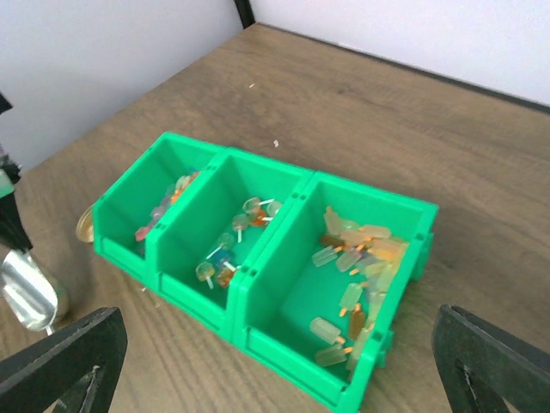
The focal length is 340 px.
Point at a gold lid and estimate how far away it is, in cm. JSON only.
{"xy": [84, 227], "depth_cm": 51.5}
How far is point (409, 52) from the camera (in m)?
0.547
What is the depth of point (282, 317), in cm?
34.1
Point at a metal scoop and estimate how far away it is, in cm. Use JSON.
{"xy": [37, 298], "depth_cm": 40.9}
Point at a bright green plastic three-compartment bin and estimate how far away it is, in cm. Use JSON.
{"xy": [271, 300], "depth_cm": 32.5}
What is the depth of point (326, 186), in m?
0.336
